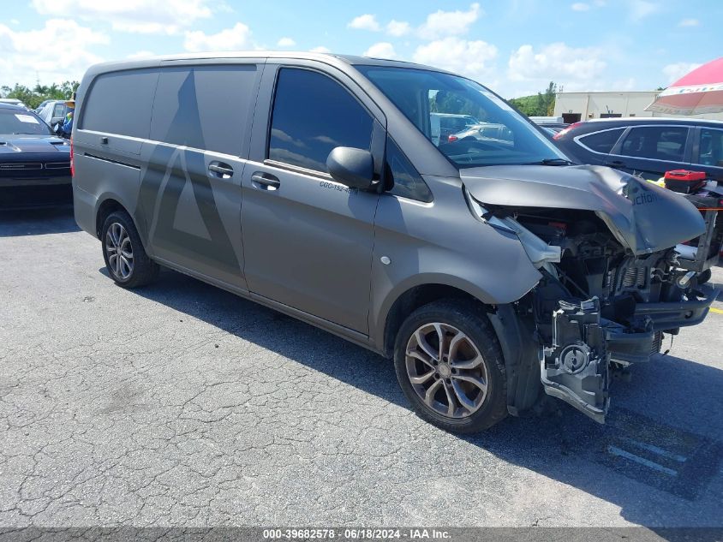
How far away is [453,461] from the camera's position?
328cm

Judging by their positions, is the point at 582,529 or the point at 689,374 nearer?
the point at 582,529

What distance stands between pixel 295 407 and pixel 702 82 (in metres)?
13.1

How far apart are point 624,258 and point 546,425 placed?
1.09 meters

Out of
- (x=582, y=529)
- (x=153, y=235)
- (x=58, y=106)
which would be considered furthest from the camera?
(x=58, y=106)

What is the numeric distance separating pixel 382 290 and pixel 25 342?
9.54 feet

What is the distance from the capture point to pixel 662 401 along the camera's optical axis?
4.03 metres

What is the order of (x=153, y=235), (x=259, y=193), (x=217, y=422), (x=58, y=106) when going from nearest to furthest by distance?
(x=217, y=422)
(x=259, y=193)
(x=153, y=235)
(x=58, y=106)

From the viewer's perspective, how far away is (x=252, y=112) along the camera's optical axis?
4.35 meters

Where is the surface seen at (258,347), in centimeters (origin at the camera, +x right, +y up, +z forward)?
(-79, -58, 466)

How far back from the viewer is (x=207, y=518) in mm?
2783

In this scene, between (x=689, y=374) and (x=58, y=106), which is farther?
(x=58, y=106)

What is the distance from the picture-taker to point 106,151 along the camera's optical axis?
5.68 m

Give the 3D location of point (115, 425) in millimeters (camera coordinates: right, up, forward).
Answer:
(-1414, -885, 3517)

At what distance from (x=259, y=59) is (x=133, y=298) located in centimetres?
265

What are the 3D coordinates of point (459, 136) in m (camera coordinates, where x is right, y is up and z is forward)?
(0.62, 0.85, 3.87)

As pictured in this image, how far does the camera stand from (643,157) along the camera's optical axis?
7.67m

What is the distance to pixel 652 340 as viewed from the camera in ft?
10.6

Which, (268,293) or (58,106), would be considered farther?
(58,106)

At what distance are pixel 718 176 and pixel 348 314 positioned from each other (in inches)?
222

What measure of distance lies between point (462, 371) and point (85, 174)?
444cm

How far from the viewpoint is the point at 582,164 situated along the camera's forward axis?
13.5 ft

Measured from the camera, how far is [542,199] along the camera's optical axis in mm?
3139
